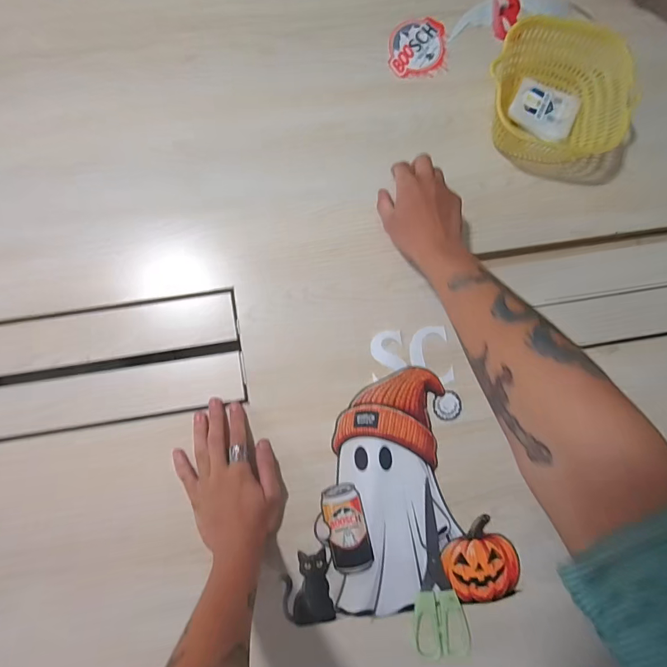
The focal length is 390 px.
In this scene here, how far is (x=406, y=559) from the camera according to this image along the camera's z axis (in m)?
0.482

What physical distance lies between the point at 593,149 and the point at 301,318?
443mm

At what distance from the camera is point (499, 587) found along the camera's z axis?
0.489 m

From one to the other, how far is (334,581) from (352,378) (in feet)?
0.797

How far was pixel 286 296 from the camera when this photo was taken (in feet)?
1.651

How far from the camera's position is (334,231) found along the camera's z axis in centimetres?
52.7

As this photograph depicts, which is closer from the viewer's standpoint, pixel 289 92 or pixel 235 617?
pixel 235 617

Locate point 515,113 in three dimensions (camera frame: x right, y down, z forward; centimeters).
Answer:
(24.4, -29.7, 52.6)

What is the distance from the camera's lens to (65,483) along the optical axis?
0.493 meters

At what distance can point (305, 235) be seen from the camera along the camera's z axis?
523mm

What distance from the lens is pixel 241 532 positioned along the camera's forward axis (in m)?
0.421

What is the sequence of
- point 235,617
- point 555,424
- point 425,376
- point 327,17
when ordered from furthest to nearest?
point 327,17
point 425,376
point 235,617
point 555,424

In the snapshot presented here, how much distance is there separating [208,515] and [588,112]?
2.285ft

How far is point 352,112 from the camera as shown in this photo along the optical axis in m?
0.535

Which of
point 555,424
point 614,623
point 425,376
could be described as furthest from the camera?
point 425,376

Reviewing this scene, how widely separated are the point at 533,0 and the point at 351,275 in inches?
20.42

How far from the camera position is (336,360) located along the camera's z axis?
50.1 cm

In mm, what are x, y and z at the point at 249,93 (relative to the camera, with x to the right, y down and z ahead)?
(-114, -325, 516)

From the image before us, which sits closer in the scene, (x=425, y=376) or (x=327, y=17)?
(x=425, y=376)

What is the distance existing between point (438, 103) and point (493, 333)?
386mm

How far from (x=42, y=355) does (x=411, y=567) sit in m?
0.525

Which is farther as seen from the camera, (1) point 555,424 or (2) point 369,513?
(2) point 369,513

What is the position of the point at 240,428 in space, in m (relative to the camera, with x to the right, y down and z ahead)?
(-0.113, 0.115, 0.469)
